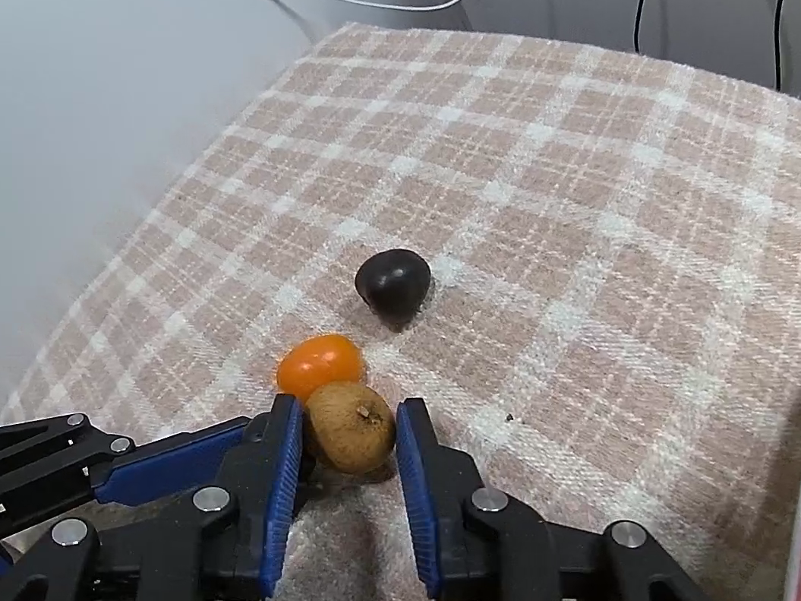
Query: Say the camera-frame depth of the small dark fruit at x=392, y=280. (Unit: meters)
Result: 0.152 meters.
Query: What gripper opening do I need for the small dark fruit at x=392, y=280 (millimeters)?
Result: Around 24 millimeters, I'd say.
